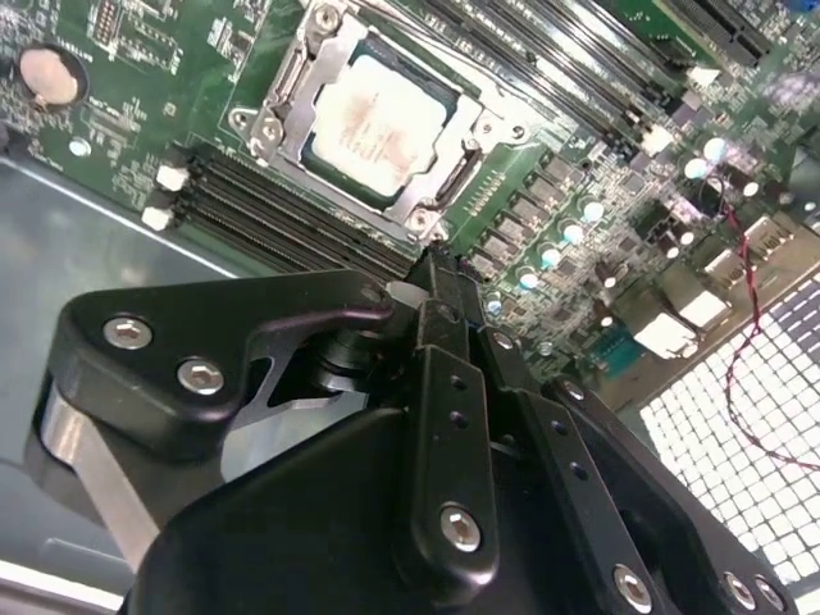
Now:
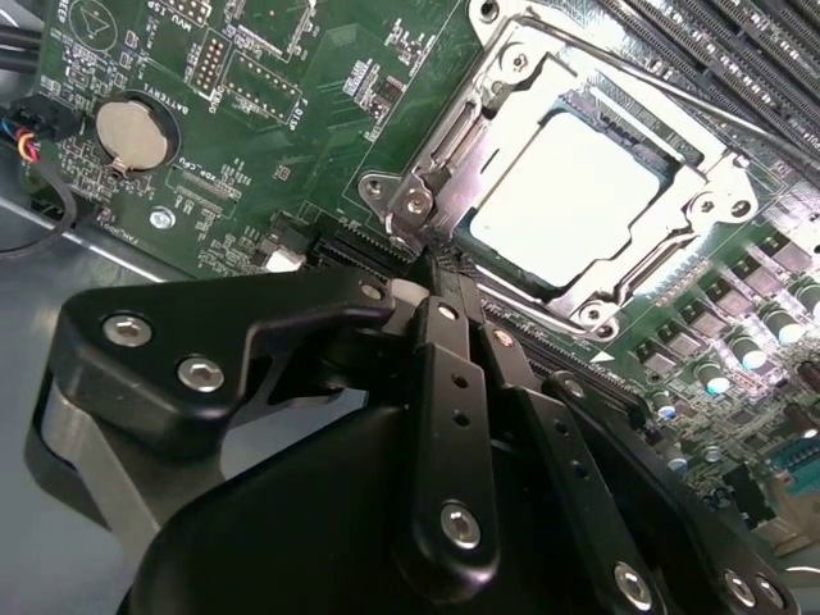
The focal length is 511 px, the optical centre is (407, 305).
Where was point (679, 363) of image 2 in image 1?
[499, 264]
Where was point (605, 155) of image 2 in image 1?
[401, 88]
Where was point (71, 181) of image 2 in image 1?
[5, 117]
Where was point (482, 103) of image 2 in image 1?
[306, 49]
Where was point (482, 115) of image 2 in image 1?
[307, 59]
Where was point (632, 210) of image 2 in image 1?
[432, 132]
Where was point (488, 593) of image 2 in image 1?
on the gripper
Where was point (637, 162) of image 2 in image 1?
[426, 93]
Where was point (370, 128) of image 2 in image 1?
[232, 72]
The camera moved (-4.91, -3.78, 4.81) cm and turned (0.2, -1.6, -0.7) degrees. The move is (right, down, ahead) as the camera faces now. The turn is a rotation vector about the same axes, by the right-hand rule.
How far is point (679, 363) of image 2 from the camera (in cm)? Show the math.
Same point in image 1: (499, 264)
Lens distortion: small
Without the rotation = (499, 264) rotated by (-0.2, 1.6, 0.7) degrees = (514, 267)
Parallax in x = 514 − 679 = -165 px
Pixels from centre = 514 − 407 = 107 px
Depth = (focal length × move right − pixels from centre × move ahead) / parallax = (511 × (-4.91) − 107 × 4.81) / (-165) = (-2509.01 − 514.67) / (-165) = -3023.68 / (-165) = 18.3 cm
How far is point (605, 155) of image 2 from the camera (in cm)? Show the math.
Same point in image 1: (401, 88)
Lens distortion: small
Without the rotation = (401, 88) rotated by (-0.2, 1.6, 0.7) degrees = (418, 90)
Parallax in x = 418 − 605 = -187 px
Pixels from centre = 418 − 407 = 11 px
Depth = (focal length × move right − pixels from centre × move ahead) / parallax = (511 × (-4.91) − 11 × 4.81) / (-187) = (-2509.01 − 52.91) / (-187) = -2561.92 / (-187) = 13.7 cm
